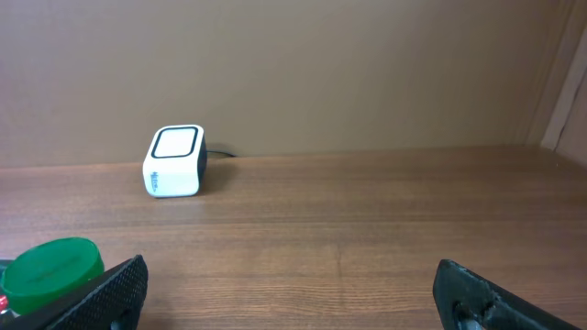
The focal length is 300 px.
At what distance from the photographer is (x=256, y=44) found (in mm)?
544

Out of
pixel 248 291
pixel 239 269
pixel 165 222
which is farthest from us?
pixel 165 222

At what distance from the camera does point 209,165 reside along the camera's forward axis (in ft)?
1.995

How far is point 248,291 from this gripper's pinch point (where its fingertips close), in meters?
0.252

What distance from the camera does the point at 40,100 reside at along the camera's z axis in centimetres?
57.8

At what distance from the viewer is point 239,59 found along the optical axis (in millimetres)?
555

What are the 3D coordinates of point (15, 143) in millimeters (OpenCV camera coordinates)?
(-575, -43, 615)

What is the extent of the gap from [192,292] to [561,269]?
41.2cm

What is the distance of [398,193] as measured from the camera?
1.591 feet

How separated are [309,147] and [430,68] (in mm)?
281

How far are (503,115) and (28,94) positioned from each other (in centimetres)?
95.4

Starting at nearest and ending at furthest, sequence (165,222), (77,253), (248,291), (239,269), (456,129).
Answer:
(77,253) → (248,291) → (239,269) → (165,222) → (456,129)

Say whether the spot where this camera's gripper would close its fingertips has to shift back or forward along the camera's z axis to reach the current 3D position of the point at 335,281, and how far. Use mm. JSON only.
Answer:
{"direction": "forward", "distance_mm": 233}

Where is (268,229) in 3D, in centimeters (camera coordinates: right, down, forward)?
(-3.1, 9.1, 41.4)

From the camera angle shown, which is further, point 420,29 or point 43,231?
point 420,29

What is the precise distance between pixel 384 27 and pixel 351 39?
62mm

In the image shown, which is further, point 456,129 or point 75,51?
point 456,129

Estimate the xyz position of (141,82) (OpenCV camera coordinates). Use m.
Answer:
(-0.287, -0.156, 0.569)

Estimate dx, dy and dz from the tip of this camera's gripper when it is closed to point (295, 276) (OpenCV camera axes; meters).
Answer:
(0.006, 0.092, 0.242)

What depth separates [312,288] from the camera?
0.321 m

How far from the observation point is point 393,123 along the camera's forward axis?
2.021 ft

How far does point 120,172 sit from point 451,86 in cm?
68.2

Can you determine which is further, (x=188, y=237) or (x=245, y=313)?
(x=188, y=237)

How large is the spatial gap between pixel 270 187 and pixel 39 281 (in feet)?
1.096

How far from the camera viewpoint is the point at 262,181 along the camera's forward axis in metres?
0.542

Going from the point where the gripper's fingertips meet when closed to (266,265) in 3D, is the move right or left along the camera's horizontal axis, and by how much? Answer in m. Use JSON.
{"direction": "left", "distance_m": 0.029}

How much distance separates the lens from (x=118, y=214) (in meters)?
0.463
